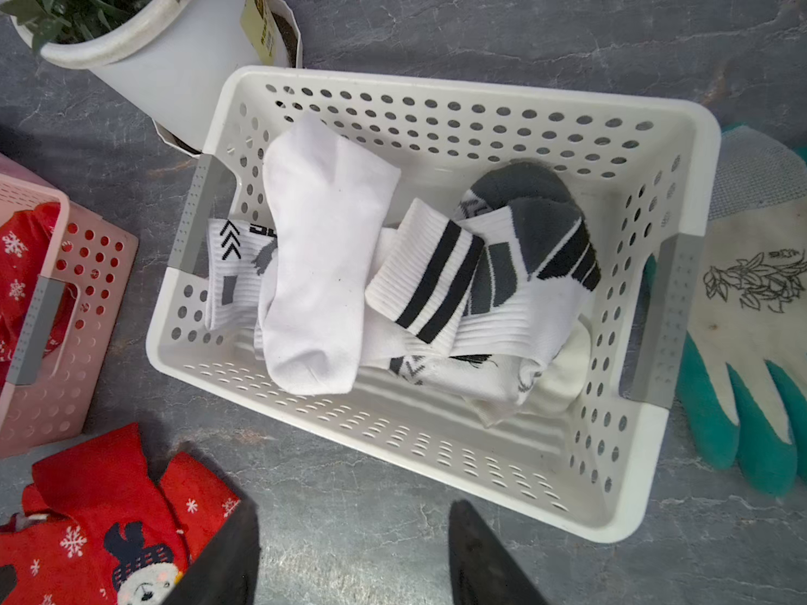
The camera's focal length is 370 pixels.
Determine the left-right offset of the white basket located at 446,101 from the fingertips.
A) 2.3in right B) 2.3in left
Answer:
A)
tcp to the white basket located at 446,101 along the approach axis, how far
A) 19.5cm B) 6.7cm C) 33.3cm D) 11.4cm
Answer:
A)
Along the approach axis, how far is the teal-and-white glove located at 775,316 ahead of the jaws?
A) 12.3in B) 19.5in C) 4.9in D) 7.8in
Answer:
C)
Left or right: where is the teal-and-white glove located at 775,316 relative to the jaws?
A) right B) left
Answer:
A)
